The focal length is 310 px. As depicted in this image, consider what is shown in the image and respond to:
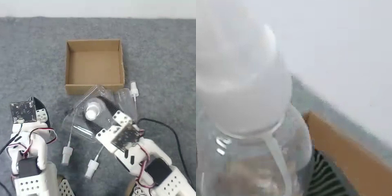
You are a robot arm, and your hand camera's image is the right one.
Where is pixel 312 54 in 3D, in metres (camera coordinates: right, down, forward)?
(0.037, -0.089, 0.647)

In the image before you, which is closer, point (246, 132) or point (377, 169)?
point (246, 132)

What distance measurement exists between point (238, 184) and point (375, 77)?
49.6 cm

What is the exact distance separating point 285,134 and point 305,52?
557mm

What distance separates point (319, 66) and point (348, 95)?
3.34 inches

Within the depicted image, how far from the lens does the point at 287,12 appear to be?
651 mm

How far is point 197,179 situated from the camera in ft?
0.36

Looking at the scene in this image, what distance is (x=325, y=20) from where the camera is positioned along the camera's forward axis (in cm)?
60.5

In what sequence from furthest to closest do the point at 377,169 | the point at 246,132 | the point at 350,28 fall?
1. the point at 350,28
2. the point at 377,169
3. the point at 246,132

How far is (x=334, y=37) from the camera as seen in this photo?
0.60m

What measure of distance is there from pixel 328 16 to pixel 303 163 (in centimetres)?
51.9

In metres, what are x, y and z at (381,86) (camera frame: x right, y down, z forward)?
(0.153, -0.021, 0.571)

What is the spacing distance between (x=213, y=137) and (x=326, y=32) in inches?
20.93

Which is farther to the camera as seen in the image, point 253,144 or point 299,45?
point 299,45

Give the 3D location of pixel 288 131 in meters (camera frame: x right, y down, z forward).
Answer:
(-0.002, 0.012, 0.109)

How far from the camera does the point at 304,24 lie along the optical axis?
2.086 feet

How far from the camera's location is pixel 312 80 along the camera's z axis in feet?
2.19

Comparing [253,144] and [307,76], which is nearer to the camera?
[253,144]

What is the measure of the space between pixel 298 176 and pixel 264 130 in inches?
0.92

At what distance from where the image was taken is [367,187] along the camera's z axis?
17.08 inches

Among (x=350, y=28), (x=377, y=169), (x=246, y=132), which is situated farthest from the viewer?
(x=350, y=28)

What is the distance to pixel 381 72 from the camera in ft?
1.85

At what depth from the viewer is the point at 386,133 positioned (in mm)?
583
